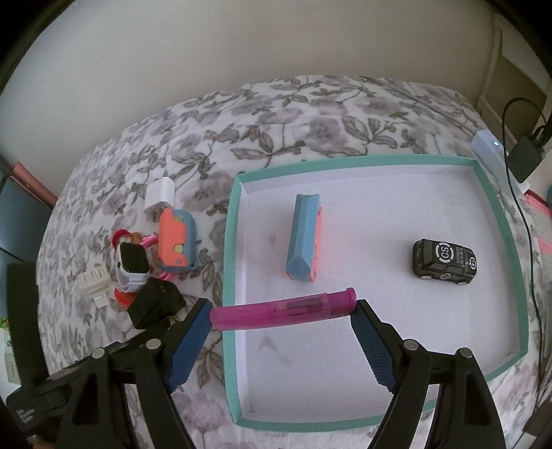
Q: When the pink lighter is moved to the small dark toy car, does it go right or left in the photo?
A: Right.
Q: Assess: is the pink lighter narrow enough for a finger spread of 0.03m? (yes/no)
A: Yes.
